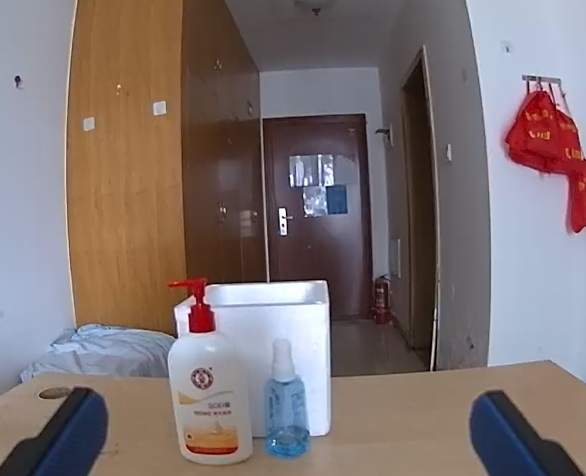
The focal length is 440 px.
[INFO] point 198,335 depth from viewpoint: 0.42 m
[INFO] larger camera distance point 38,183 or point 337,53: Point 337,53
[INFO] farther from camera (point 440,47 vs point 505,362): Point 440,47
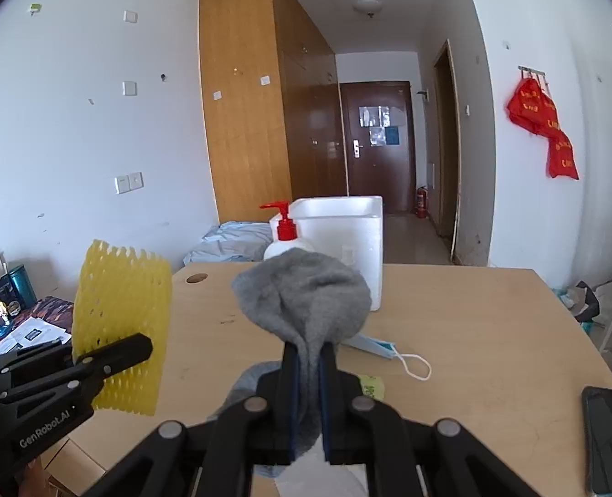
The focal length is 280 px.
[INFO] point 440,183 depth from viewpoint: 2.82 m
[INFO] larger camera distance point 212,260 or point 363,105: Point 363,105
[INFO] farther from camera (point 475,449 vs point 404,378): Point 404,378
